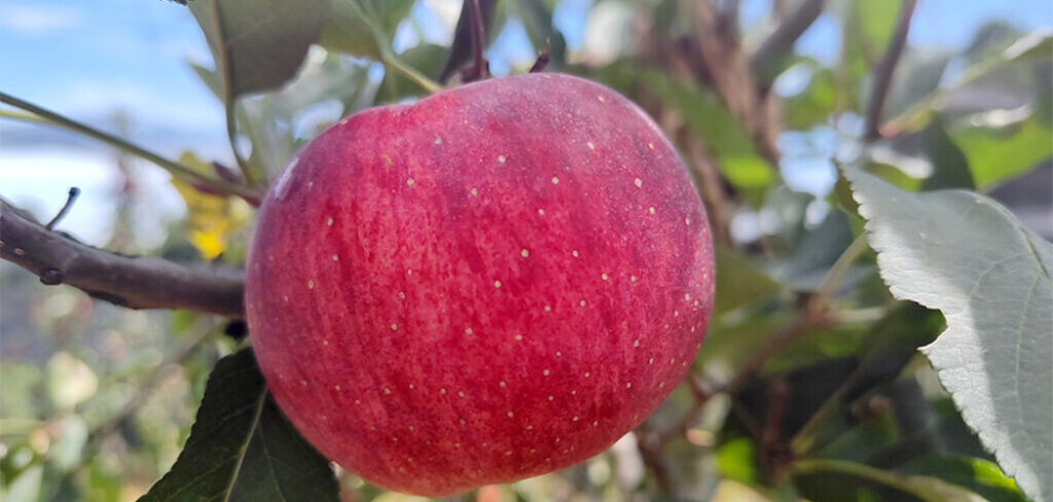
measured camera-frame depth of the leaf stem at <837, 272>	11 inches.
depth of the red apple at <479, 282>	8 inches.
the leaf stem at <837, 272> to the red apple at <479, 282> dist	4 inches.
